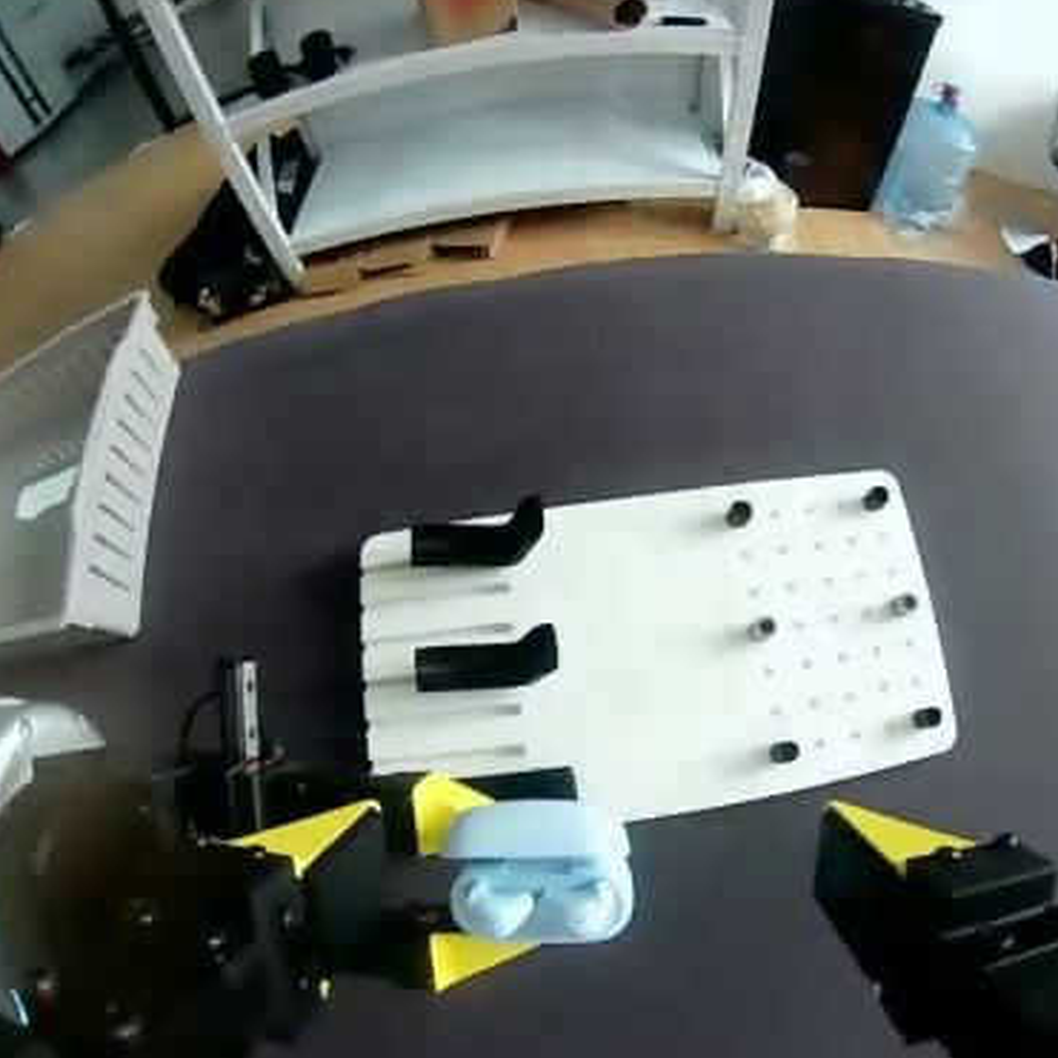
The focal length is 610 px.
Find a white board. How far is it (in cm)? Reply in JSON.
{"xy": [664, 707], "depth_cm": 28.3}
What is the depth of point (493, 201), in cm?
118.3
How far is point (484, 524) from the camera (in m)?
0.291
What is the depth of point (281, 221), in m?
1.148
